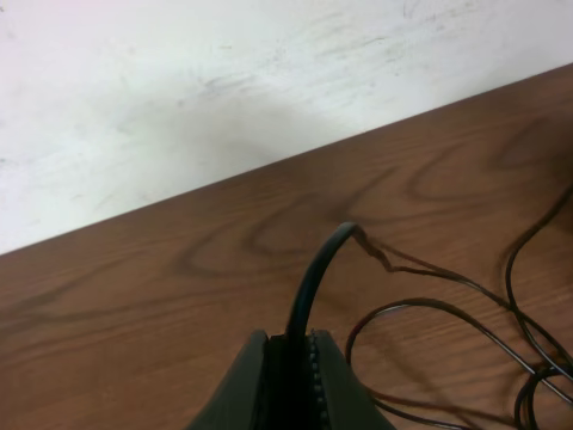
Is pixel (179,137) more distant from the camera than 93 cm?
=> No.
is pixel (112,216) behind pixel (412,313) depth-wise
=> Yes.
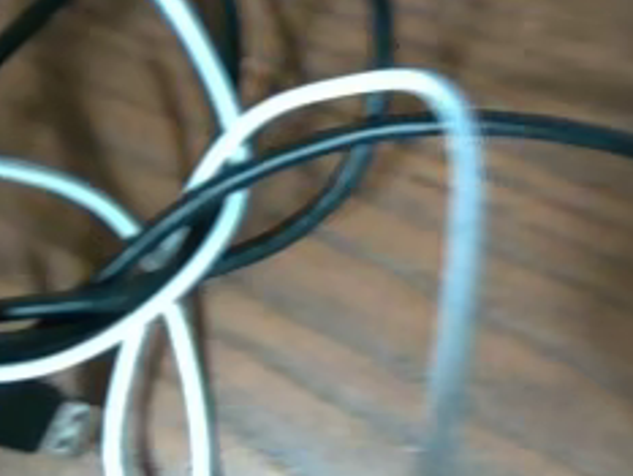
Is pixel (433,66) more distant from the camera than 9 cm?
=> Yes.
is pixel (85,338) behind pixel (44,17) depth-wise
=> No.
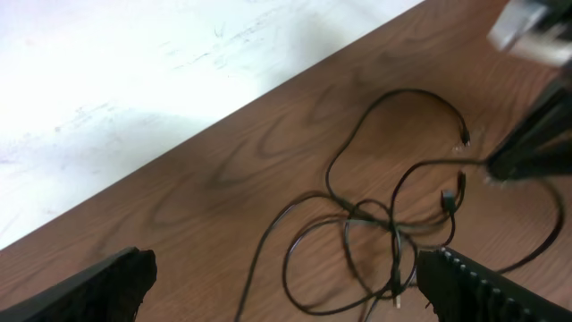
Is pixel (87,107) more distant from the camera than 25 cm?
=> Yes.
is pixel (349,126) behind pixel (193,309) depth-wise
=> Yes.
